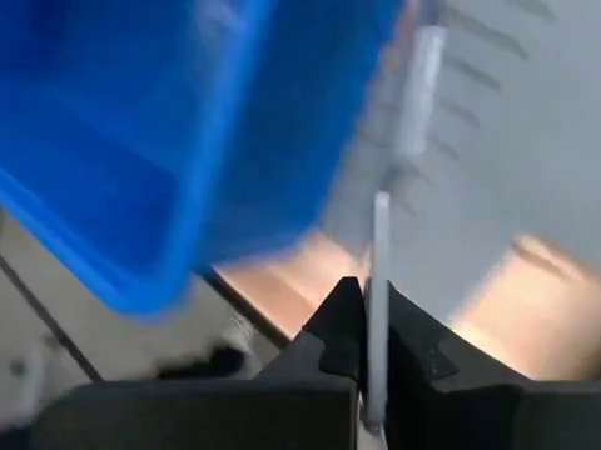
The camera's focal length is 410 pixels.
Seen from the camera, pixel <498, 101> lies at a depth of 33 cm.
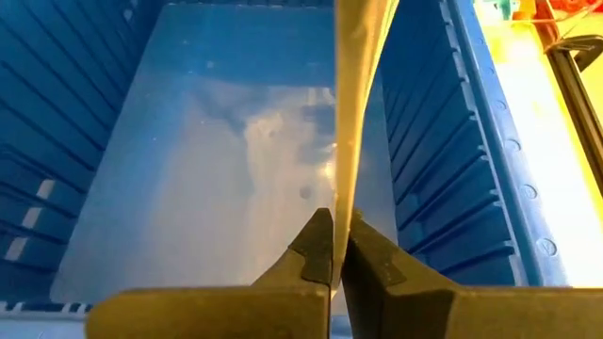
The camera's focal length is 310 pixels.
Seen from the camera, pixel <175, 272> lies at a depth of 31 cm.
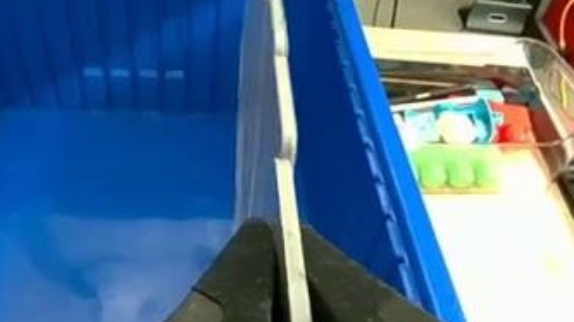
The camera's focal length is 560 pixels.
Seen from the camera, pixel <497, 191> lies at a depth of 66 cm.
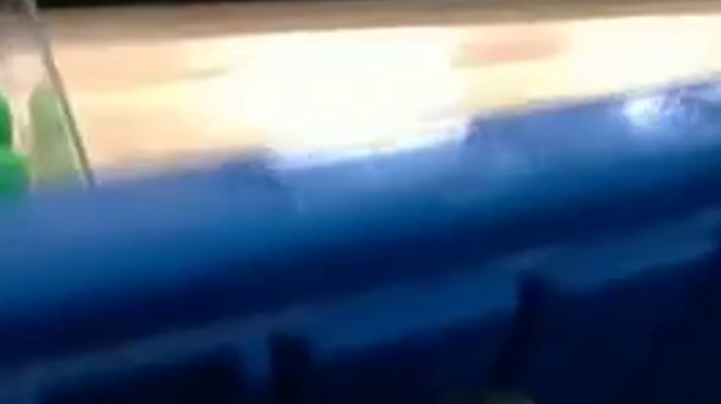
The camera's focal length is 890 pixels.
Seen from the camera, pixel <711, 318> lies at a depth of 14 cm.
